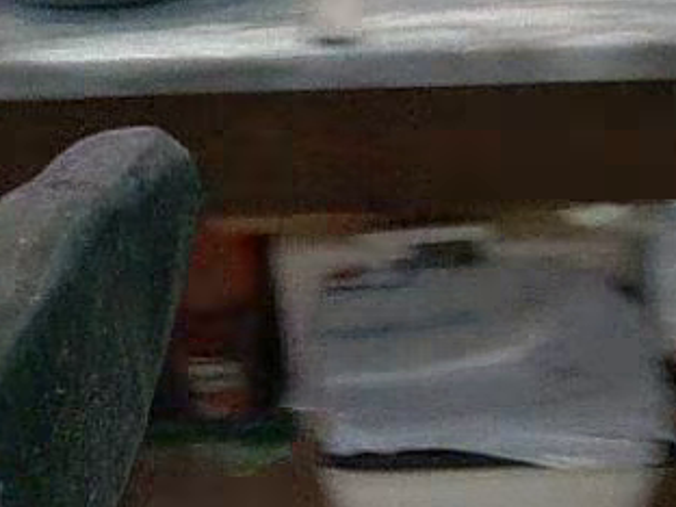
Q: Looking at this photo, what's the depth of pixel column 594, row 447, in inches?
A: 30.3in
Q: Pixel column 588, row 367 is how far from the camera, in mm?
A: 802mm
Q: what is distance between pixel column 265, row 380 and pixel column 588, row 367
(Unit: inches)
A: 16.0in
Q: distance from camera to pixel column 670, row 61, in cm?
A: 30.7cm
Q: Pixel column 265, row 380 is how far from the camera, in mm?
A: 1058mm
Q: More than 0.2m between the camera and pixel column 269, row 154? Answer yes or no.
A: Yes
